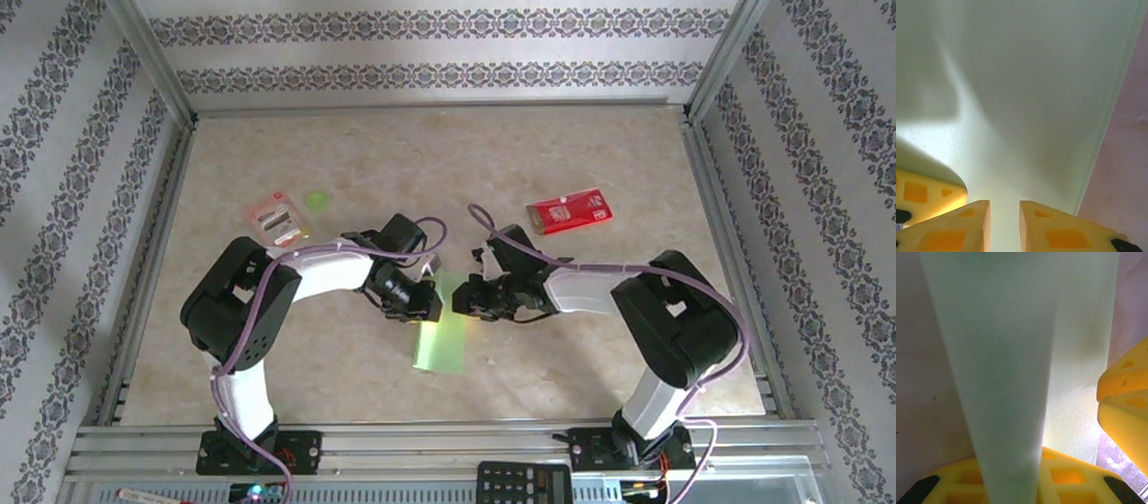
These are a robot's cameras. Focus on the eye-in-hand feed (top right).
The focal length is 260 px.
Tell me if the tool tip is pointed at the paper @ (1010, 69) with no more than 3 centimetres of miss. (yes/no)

no

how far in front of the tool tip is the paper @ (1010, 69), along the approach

About 16 millimetres.

